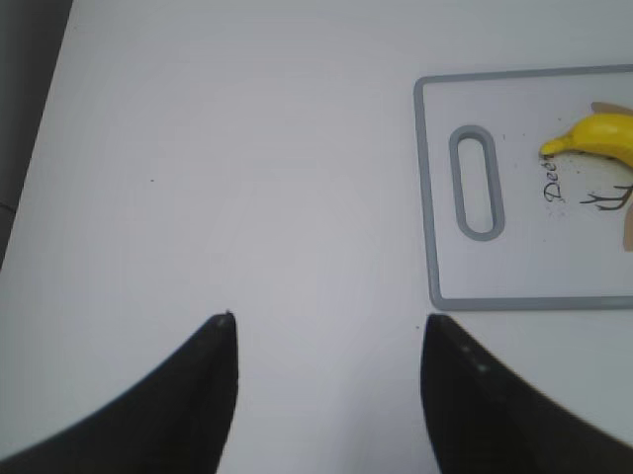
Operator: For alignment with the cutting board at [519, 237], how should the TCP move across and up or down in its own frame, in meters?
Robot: right 0.167 meters, down 0.084 meters
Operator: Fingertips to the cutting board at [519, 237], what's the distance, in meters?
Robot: 0.340 meters
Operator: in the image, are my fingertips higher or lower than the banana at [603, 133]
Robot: lower
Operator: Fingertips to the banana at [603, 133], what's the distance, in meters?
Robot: 0.389 meters
